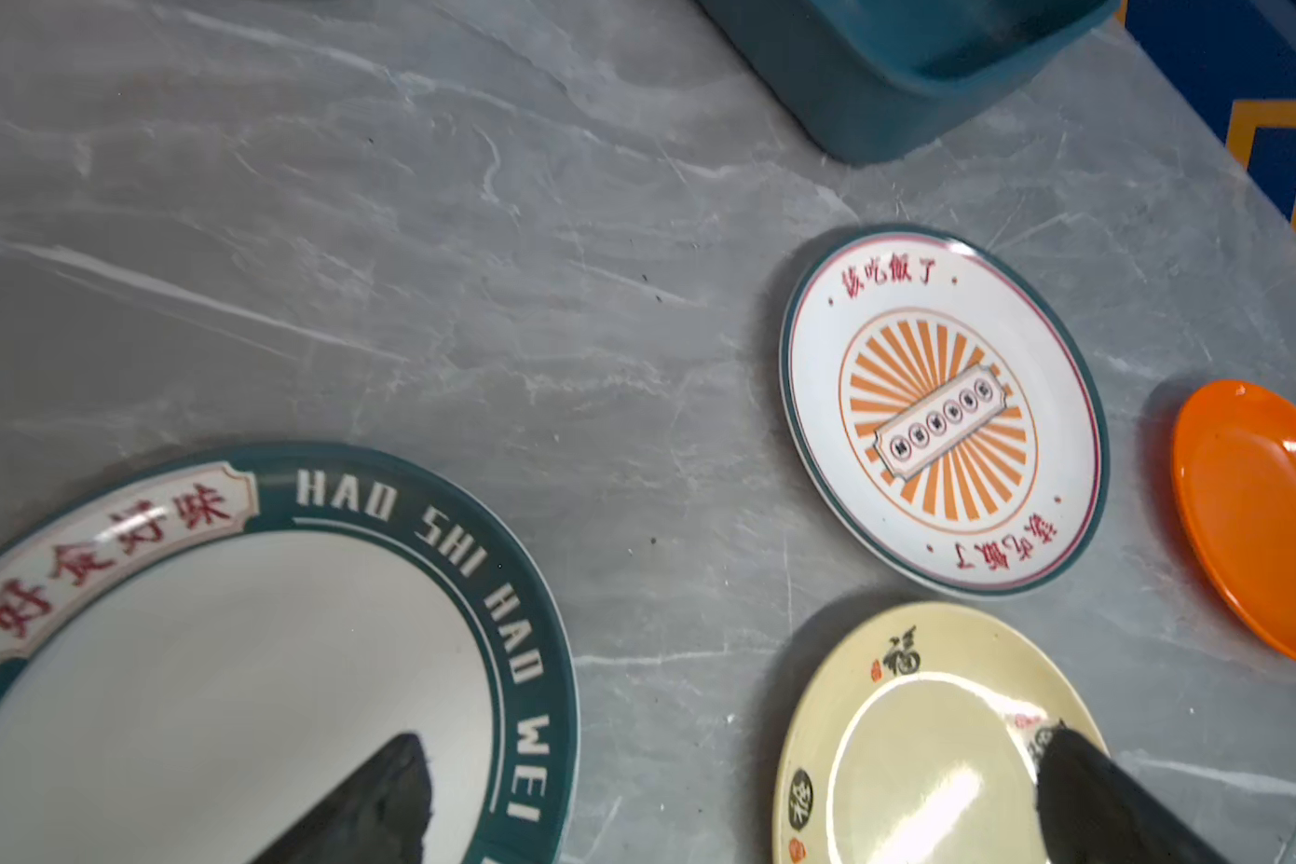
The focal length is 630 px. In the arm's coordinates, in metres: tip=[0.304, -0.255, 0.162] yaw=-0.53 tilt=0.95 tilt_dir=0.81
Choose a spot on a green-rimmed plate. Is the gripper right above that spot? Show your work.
Green-rimmed plate: pixel (205, 687)
Spot straight below the gripper: (611, 748)
Error right in the picture ≈ -0.123 m
Error up in the picture ≈ 0.017 m
Picture right, in the arm's axes = (cos(yaw), sin(yaw)) = (cos(-0.53), sin(-0.53)) = (0.863, -0.506)
Picture up, in the arm's axes = (-sin(yaw), cos(yaw)) = (0.506, 0.863)
Move = error right × picture right + error up × picture up = -0.123 × (0.863, -0.506) + 0.017 × (0.506, 0.863) = (-0.098, 0.077) m
New position = tip + move = (0.304, -0.255) + (-0.098, 0.077) = (0.206, -0.178) m
Distance to move = √((-0.098)² + 0.077²) = 0.125 m
Lined up (within 0.02 m)? 0.125 ≥ 0.02, so no
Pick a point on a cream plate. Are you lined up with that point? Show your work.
Cream plate: pixel (920, 793)
Spot straight below the gripper: (611, 748)
Error right in the picture ≈ 0.123 m
Error up in the picture ≈ -0.016 m
Picture right, in the arm's axes = (cos(yaw), sin(yaw)) = (cos(-0.53), sin(-0.53)) = (0.863, -0.506)
Picture up, in the arm's axes = (-sin(yaw), cos(yaw)) = (0.506, 0.863)
Move = error right × picture right + error up × picture up = 0.123 × (0.863, -0.506) + (-0.016) × (0.506, 0.863) = (0.098, -0.076) m
New position = tip + move = (0.304, -0.255) + (0.098, -0.076) = (0.402, -0.331) m
Distance to move = √(0.098² + (-0.076)²) = 0.124 m
Lined up (within 0.02 m)? 0.124 ≥ 0.02, so no
